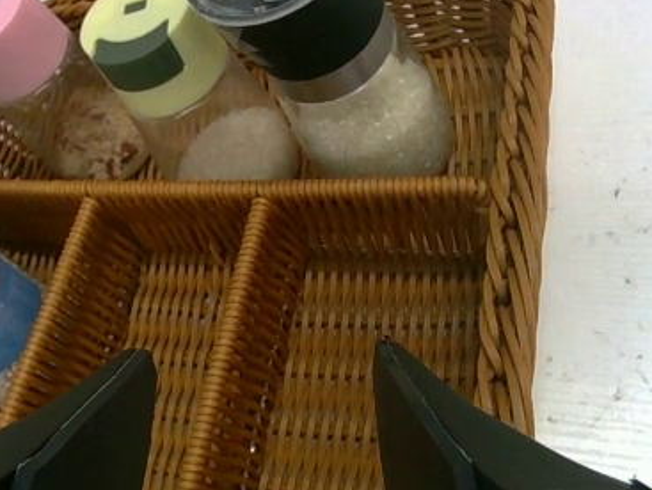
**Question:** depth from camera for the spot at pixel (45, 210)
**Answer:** I'd estimate 12.6 inches.

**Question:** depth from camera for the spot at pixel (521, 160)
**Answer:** I'd estimate 9.7 inches.

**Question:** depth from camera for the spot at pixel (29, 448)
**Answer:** I'd estimate 3.4 inches.

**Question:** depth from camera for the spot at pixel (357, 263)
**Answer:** I'd estimate 12.0 inches.

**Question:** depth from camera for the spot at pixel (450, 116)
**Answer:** I'd estimate 11.8 inches.

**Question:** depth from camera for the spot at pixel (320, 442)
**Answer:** I'd estimate 10.7 inches.

